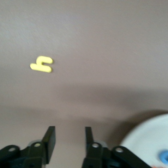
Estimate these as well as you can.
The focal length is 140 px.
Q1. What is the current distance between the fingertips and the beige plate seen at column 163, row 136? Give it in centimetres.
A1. ~18.1cm

